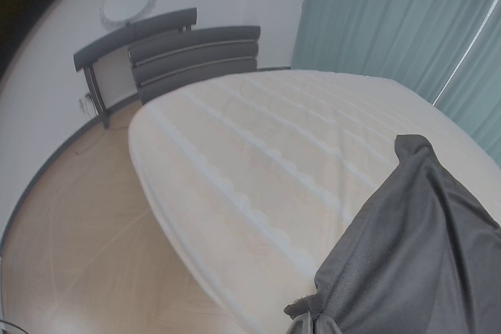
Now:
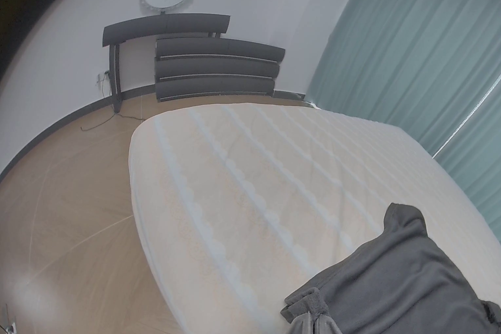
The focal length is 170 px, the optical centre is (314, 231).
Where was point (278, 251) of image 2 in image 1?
[283, 179]
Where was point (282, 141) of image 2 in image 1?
[272, 97]
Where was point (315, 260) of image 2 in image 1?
[321, 183]
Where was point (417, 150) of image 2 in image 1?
[414, 98]
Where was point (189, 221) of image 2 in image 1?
[195, 169]
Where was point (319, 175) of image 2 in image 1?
[314, 118]
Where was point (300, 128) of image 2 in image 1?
[288, 85]
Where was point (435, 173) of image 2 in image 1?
[436, 117]
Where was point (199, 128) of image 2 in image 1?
[191, 101]
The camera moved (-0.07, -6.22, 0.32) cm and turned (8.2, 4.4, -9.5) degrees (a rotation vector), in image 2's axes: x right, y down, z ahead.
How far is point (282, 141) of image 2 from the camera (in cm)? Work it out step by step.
Same point in image 1: (272, 97)
Lens distortion: too large to triangulate
Depth ≈ 31.9 cm
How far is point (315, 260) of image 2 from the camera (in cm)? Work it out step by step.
Same point in image 1: (321, 183)
Lens distortion: small
With the camera's turn undone = (321, 183) rotated by (-8.2, -4.4, 9.5) degrees = (314, 209)
Disparity in y = 209 − 260 = -51 px
Pixels from centre = 209 − 231 = -22 px
Depth = (focal length × move down − pixels from centre × move ahead) / disparity = (170 × (-6.22) − (-22) × 0.32) / (-51) = (-1057.4 − (-7.04)) / (-51) = -1050.36 / (-51) = 20.6 cm
